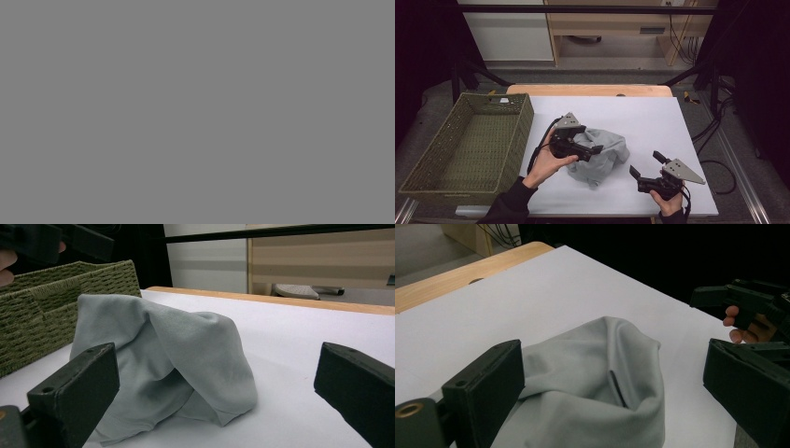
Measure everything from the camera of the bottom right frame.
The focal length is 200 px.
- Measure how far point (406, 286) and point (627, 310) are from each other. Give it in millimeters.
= 426
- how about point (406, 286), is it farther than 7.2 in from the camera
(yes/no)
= yes
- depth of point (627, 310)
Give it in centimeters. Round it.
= 41
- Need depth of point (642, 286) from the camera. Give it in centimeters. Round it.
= 48
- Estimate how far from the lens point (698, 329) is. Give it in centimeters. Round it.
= 40
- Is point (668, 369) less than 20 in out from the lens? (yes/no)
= yes
